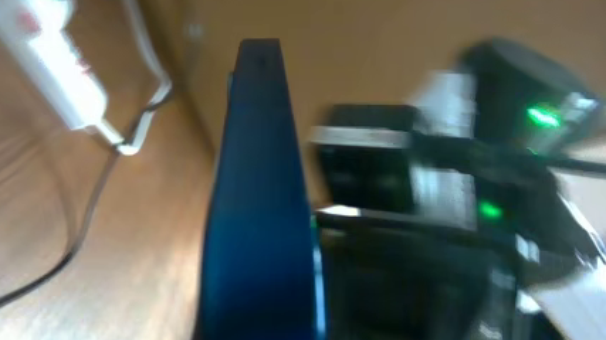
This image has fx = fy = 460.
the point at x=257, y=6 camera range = 80.2 cm
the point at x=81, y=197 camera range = 44.7 cm
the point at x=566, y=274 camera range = 29.5 cm
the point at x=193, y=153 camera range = 80.0 cm
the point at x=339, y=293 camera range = 20.3 cm
